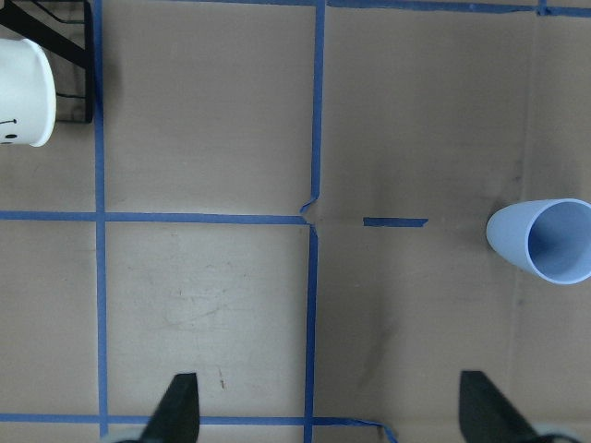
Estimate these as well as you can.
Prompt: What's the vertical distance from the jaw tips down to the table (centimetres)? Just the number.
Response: 32.8

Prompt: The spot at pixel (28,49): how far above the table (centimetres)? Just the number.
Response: 11.2

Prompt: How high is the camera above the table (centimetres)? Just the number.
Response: 48.2

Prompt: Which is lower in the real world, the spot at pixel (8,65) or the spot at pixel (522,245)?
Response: spot at pixel (522,245)

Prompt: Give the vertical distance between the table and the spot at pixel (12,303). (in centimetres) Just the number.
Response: 0.0

